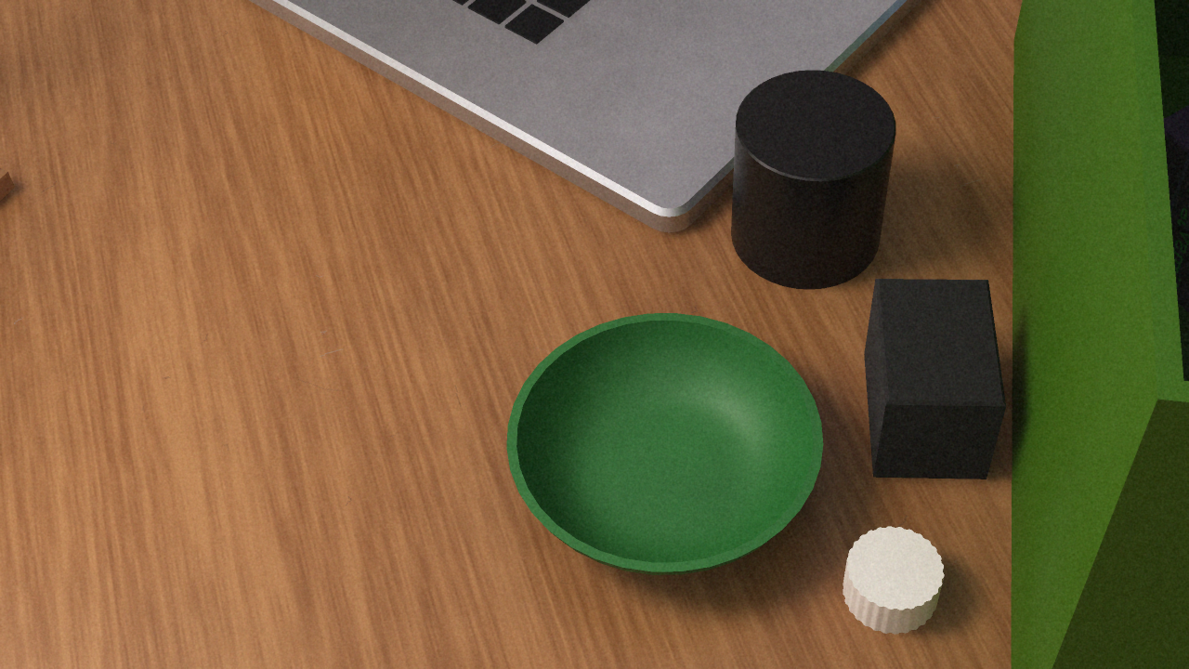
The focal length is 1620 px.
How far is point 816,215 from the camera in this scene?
0.517 metres

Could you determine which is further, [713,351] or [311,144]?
[311,144]

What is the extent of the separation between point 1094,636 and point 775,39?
30.0 cm

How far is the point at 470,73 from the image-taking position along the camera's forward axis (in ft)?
1.978

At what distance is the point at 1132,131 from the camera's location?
14.07 inches

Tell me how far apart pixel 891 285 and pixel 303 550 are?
0.643 feet

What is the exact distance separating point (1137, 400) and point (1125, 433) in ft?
0.036

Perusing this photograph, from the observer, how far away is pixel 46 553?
0.492 m

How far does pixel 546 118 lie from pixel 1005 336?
180 millimetres

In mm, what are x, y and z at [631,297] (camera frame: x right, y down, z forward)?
(12, -12, 547)

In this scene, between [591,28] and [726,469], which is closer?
[726,469]

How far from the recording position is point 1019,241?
539 mm

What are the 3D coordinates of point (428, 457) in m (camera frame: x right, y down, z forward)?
(-0.052, 0.039, 0.509)

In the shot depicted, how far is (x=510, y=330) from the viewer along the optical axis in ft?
1.772

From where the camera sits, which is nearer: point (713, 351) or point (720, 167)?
point (713, 351)

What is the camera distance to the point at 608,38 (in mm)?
612

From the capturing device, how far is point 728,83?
1.950 feet
